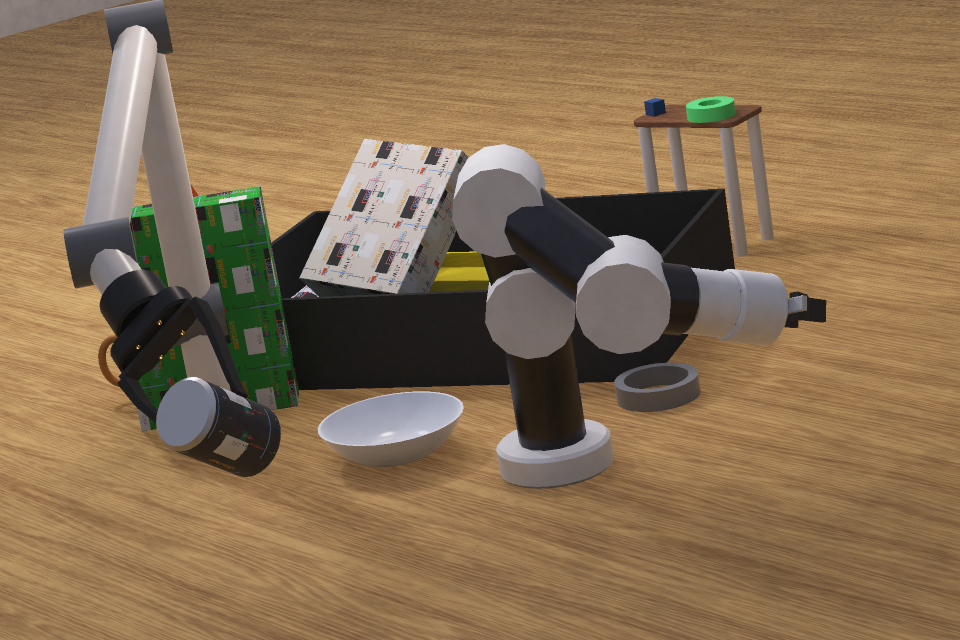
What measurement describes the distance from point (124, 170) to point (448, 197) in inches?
22.94

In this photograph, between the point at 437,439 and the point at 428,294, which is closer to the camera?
the point at 437,439

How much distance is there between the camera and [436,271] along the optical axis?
3.100 metres

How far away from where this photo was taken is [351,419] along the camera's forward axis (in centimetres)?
285.8

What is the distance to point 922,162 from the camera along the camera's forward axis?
365.7 centimetres

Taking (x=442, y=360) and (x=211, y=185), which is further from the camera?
(x=211, y=185)

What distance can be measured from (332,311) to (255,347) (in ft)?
0.350

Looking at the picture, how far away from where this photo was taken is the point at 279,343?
3.005m

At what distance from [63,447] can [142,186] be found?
4.403 feet

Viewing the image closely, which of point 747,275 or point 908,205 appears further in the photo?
point 908,205

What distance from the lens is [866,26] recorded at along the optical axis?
182.49 inches

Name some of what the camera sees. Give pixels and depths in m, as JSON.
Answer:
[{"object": "bowl", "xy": [392, 427], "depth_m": 2.864}, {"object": "can", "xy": [218, 427], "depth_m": 2.343}]

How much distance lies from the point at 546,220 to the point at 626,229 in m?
0.765

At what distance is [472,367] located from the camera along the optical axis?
117.87 inches

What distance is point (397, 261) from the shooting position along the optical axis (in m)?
3.068

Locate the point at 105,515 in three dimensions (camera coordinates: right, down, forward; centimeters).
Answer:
(-42.3, 22.1, 277.0)

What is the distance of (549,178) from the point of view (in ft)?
12.832

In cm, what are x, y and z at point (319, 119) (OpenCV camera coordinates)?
(-30.1, -37.6, 460.1)
